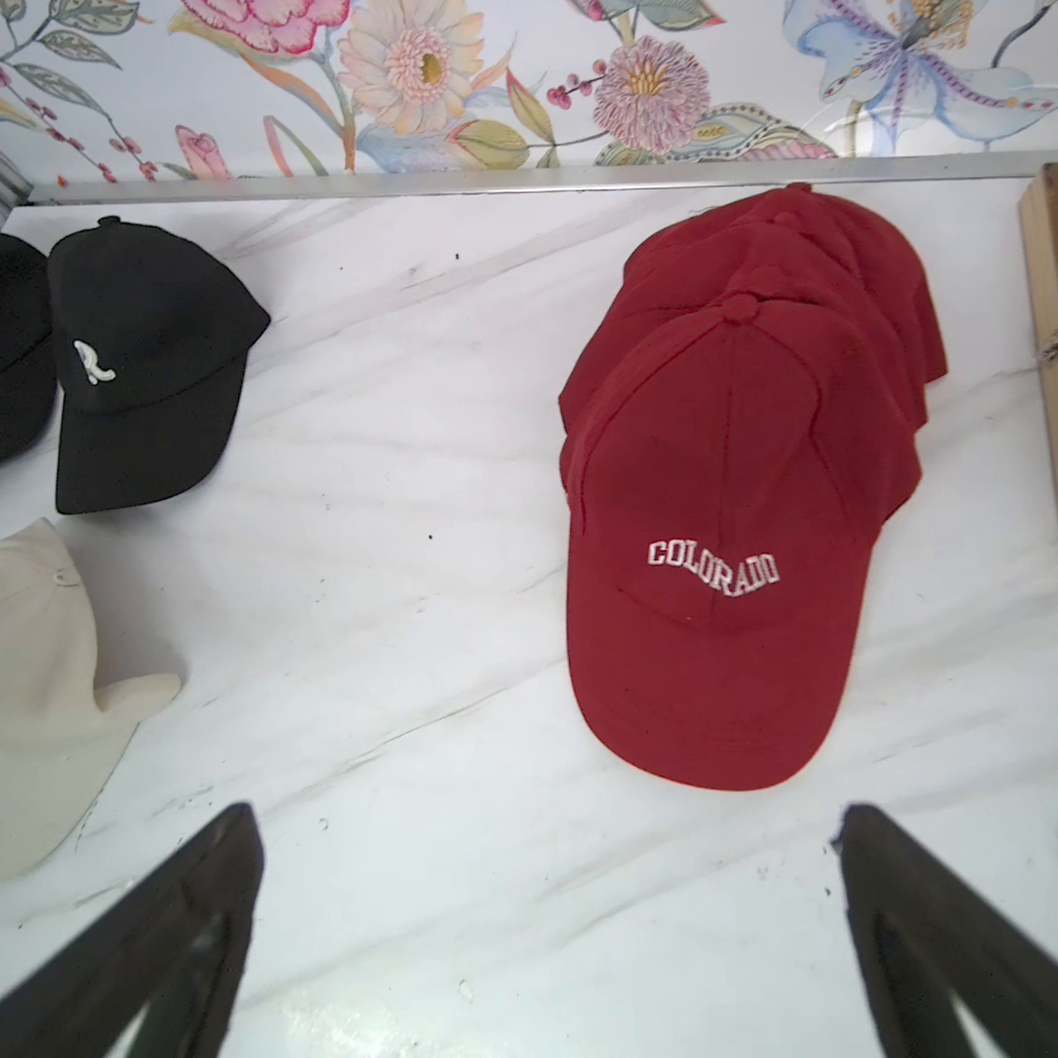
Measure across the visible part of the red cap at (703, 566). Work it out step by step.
Physical size: about 23.5 cm
Edges: (634, 763), (798, 300)
Size in pixels = sqrt((798 - 634)^2 + (763 - 300)^2) = 491 px
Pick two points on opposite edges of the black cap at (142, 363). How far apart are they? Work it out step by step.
Physical size: about 14.4 cm
Edges: (57, 366), (246, 360)
Size in pixels = sqrt((246 - 57)^2 + (366 - 360)^2) = 189 px
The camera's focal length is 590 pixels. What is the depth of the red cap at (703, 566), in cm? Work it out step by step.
Distance from the camera = focal length * physical size / size in pixels = 590 * 23.5 / 491 = 28.2 cm
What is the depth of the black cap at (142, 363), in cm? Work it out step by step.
Distance from the camera = focal length * physical size / size in pixels = 590 * 14.4 / 189 = 45.0 cm
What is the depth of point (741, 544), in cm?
27.7
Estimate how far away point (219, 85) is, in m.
0.522
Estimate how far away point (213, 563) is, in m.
0.444
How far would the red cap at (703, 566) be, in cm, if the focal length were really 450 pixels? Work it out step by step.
Distance from the camera = focal length * physical size / size in pixels = 450 * 23.5 / 491 = 21.5 cm
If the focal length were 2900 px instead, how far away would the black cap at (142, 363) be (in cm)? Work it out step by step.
Distance from the camera = focal length * physical size / size in pixels = 2900 * 14.4 / 189 = 221.0 cm
